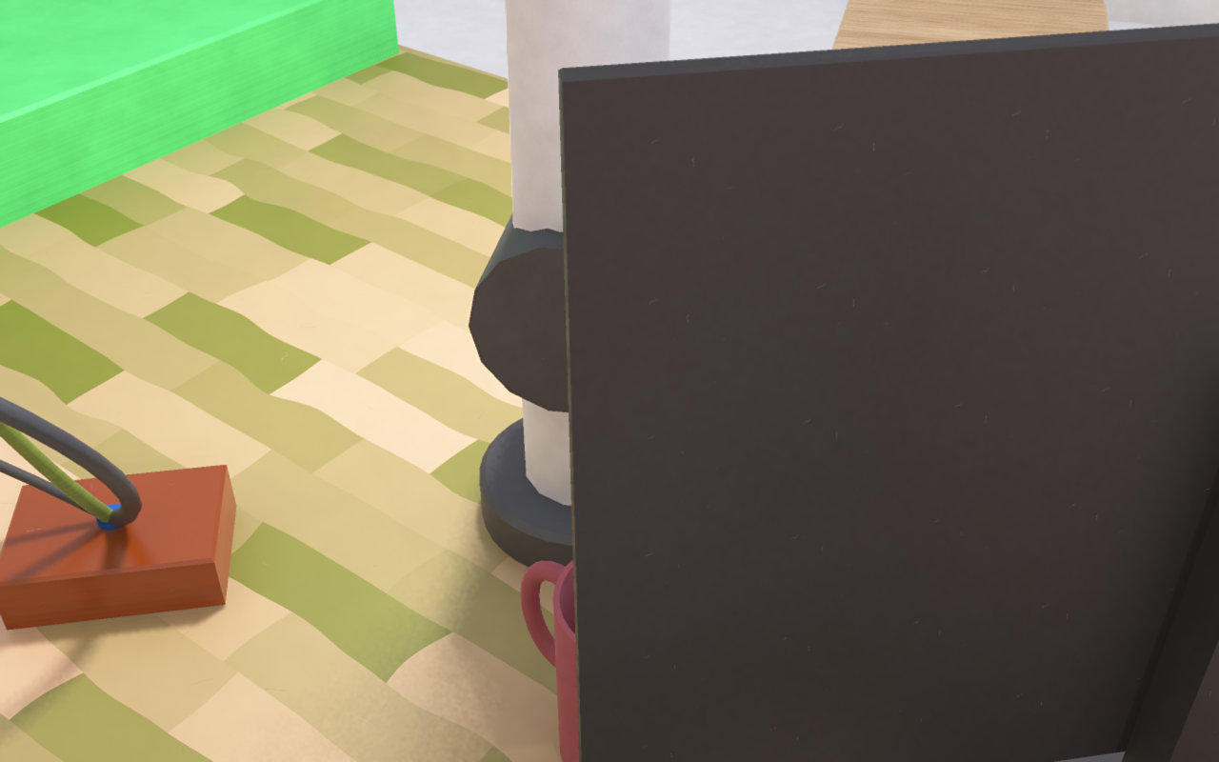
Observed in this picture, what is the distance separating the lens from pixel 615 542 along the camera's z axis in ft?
1.420

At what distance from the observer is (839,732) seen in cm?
51.5

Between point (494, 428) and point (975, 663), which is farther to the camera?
point (494, 428)

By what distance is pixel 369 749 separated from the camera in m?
0.655

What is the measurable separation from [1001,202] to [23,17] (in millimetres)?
1151

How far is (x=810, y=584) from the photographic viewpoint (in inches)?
18.14

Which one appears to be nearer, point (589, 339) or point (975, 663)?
point (589, 339)

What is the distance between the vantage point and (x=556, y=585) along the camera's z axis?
0.600 meters

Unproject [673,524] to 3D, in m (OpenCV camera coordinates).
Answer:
(0.022, 0.049, 0.432)

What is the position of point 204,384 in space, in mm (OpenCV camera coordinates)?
(-290, 2, 911)

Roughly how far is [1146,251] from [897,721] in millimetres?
221

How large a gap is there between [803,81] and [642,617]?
20.5cm

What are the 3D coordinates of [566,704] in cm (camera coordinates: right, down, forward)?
(-2.1, 15.4, 60.7)

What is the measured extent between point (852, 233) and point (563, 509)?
1.330 ft

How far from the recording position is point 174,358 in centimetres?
93.7

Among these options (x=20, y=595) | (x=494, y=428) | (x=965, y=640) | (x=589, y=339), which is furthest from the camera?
(x=494, y=428)

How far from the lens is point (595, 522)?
426 millimetres

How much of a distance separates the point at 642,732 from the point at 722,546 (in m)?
0.099

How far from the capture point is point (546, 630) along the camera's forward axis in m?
0.666

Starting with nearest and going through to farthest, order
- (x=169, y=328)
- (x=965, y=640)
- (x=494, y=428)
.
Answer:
(x=965, y=640), (x=494, y=428), (x=169, y=328)

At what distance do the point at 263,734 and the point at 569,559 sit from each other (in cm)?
19.2

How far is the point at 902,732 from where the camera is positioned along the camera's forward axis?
0.522 m

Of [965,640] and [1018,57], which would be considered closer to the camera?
[1018,57]
